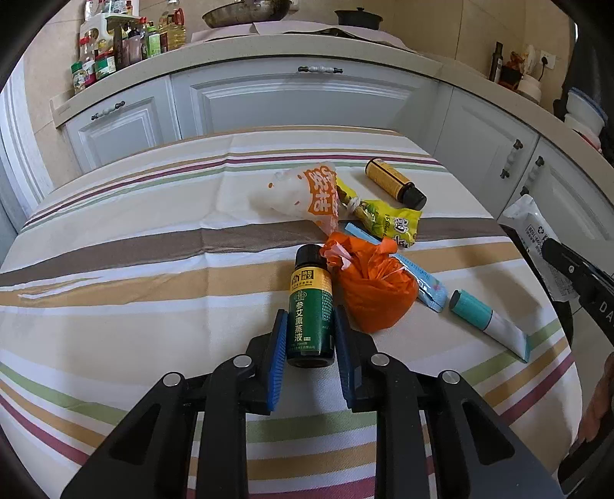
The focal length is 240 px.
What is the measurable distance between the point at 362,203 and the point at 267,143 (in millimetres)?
187

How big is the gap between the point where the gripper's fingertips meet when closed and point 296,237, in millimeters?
67

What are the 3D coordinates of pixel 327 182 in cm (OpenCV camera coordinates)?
(1.2, -5.2, 15.7)

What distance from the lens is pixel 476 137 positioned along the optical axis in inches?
19.24

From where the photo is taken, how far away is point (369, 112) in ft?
1.996

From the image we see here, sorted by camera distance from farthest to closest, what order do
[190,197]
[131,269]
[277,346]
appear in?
[190,197], [131,269], [277,346]

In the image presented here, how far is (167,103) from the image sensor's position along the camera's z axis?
43.1 cm

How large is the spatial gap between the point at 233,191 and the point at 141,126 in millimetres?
549

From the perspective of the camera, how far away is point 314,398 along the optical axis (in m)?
0.103

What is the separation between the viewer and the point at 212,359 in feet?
0.366

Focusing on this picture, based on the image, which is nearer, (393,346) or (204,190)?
(393,346)

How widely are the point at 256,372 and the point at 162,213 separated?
0.602 feet

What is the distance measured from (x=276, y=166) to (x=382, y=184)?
11.6 centimetres

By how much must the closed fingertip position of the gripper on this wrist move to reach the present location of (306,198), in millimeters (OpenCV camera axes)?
(-3, -78, 37)

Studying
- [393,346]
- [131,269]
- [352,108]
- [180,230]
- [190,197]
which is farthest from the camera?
[352,108]

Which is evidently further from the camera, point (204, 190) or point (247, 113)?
point (247, 113)

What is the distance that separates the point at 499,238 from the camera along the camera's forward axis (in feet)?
0.628

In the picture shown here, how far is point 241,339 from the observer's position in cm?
12.1

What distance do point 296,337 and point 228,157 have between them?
24.0cm

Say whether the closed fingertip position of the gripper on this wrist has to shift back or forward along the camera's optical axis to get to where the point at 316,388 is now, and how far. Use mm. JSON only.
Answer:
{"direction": "back", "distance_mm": 24}

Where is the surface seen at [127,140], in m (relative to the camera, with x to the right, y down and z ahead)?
(-0.524, -0.336, 0.457)

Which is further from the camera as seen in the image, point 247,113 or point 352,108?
point 352,108

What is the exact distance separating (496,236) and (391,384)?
224mm

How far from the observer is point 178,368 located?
0.345ft

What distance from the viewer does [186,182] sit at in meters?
0.222

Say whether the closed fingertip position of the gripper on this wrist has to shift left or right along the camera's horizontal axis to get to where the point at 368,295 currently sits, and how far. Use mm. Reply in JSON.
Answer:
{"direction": "right", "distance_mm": 29}

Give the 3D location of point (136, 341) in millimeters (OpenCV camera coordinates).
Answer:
(-109, 52, 111)
